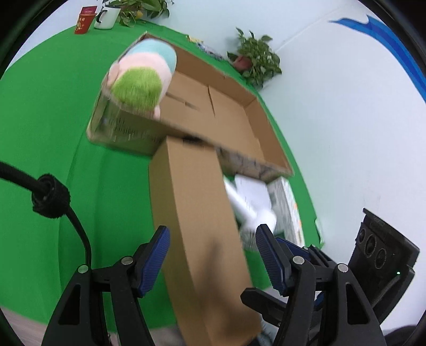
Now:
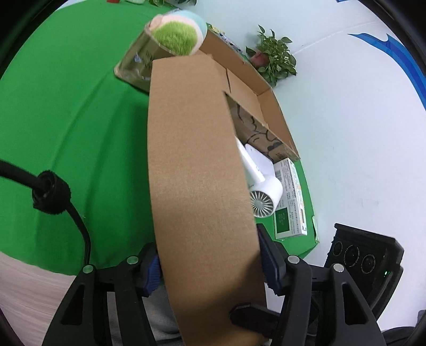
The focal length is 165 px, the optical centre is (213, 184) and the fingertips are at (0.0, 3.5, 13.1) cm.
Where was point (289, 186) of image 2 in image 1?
[284, 209]
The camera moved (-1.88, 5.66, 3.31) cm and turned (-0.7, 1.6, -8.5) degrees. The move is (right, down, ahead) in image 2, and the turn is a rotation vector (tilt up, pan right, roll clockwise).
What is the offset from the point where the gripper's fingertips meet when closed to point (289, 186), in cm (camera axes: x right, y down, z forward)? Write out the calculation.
Match in image 1: (284, 209)
Lens distortion: too large to triangulate
Estimated depth: about 33.6 cm
Right of the camera: about 16.8 cm
Down from the camera: about 0.5 cm
From the fingertips = (right, down, depth) - fingertips = (16.8, 0.5, 33.6) - (0.0, 3.5, 13.1) = (16.8, -3.0, 20.5) cm
Between the fingers? no
